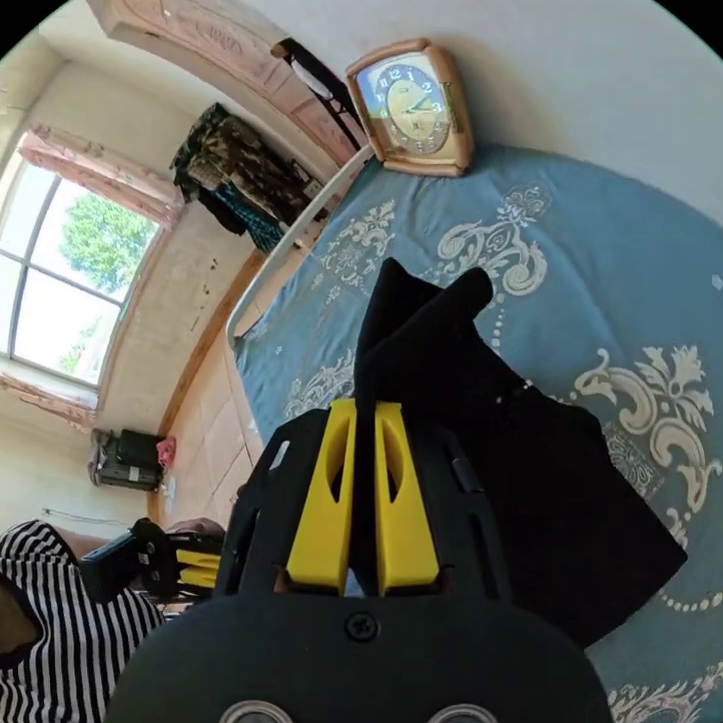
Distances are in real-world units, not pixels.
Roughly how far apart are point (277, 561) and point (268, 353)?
2.568 feet

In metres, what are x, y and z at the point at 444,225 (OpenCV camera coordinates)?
(0.171, -0.291, 0.552)

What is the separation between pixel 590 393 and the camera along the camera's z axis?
28.2 centimetres

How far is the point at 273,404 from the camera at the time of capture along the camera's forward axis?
687mm

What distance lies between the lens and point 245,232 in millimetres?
2420

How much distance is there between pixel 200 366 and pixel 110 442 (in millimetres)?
1580

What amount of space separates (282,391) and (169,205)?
2349 millimetres

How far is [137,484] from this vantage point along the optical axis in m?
2.596

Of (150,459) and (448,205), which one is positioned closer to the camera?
(448,205)

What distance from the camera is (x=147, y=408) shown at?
2793 mm

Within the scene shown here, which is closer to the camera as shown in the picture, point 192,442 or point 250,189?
point 250,189

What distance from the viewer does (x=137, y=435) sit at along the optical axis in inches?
108.64

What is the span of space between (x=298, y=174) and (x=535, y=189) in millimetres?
1790

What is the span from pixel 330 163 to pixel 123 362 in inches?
109.09

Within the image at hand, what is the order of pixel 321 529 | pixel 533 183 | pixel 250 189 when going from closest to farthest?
pixel 321 529, pixel 533 183, pixel 250 189

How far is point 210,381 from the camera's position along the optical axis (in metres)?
2.510

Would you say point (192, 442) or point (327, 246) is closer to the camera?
point (327, 246)

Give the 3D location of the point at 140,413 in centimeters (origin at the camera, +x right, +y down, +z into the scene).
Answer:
(-270.4, 51.5, 277.3)

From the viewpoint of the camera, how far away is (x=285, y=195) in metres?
1.681

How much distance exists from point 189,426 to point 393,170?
9.304ft

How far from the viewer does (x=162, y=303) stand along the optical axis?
2385 millimetres

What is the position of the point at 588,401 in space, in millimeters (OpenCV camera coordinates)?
(284, 37, 281)

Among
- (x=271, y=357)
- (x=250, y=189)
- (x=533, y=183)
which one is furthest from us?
(x=250, y=189)
